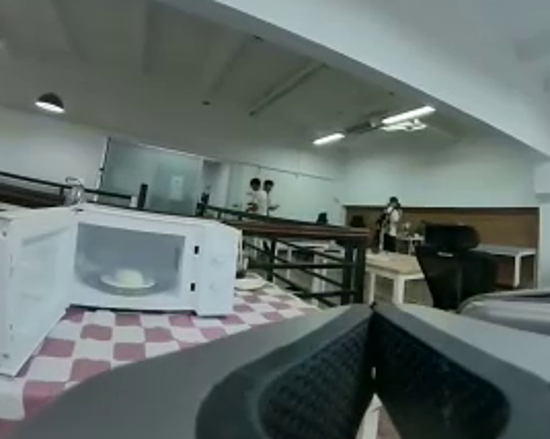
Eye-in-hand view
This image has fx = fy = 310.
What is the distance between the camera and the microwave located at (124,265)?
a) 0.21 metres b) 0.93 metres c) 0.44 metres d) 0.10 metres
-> b
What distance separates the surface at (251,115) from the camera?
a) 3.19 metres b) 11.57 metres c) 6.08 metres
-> c
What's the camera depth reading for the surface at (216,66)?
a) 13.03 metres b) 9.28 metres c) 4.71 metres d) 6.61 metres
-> c
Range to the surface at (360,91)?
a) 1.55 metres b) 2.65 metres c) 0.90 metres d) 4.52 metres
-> d
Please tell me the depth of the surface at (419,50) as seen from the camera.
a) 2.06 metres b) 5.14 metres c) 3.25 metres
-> a
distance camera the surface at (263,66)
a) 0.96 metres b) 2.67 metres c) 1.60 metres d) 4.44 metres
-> d
